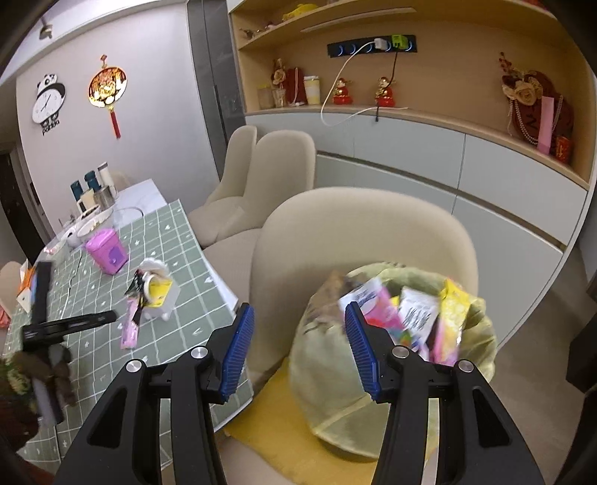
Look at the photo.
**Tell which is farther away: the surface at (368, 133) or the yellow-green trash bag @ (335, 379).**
The surface at (368, 133).

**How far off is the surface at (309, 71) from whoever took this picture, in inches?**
40.6 inches.

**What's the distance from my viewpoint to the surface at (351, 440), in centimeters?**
19.6 centimeters.

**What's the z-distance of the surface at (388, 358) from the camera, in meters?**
0.074 meters.

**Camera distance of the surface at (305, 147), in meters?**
0.772 meters.

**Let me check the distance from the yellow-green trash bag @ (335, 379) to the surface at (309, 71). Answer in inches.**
56.3 inches.

